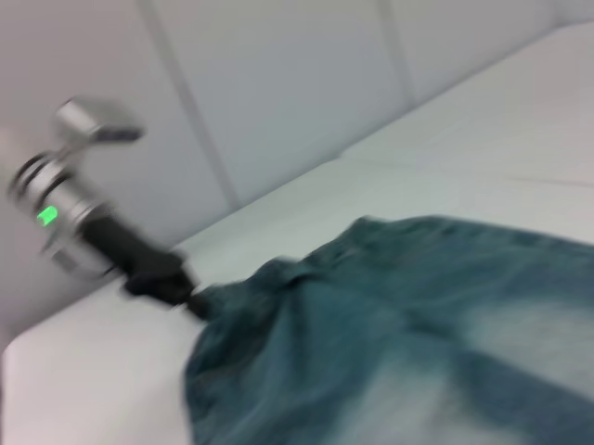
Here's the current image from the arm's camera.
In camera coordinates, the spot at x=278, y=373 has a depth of 18 inches.
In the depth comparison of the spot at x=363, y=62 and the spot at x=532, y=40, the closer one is the spot at x=363, y=62.
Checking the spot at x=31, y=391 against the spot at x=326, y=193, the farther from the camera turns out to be the spot at x=326, y=193.
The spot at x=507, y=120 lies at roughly 31 inches from the camera.
